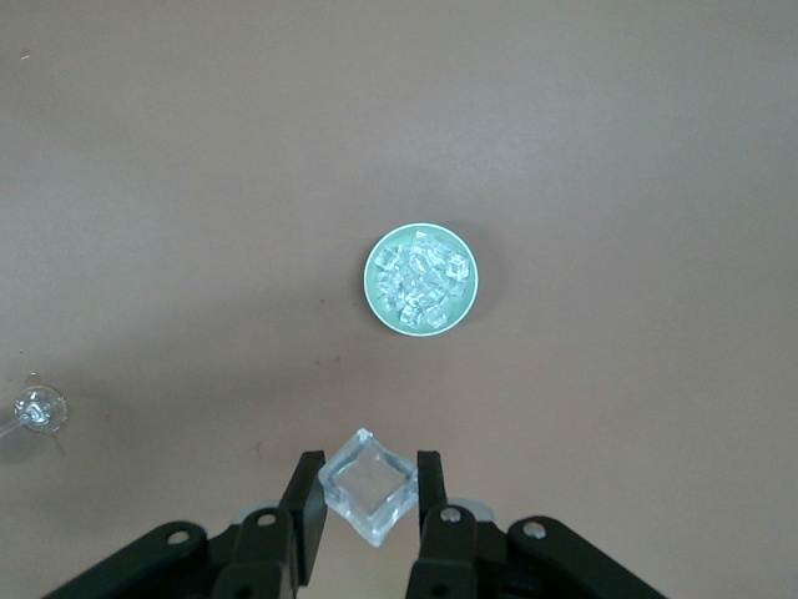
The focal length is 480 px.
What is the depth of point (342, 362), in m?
0.641
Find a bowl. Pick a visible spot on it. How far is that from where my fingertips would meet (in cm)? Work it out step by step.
Where the fingertips would meet: pixel (370, 477), depth ≈ 16.4 cm
Bowl: pixel (422, 280), depth ≈ 58.7 cm
Forward = object depth - fingertip depth = 58.7 - 16.4 = 42.3 cm
Right of the fingertips ≈ 3.5 cm
Down from the fingertips ≈ -8.6 cm
Distance = √(forward² + right² + down²) = √(42.3² + 3.5² + (-8.6)²) = 43.3 cm
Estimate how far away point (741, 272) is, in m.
0.609
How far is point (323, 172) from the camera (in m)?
0.596
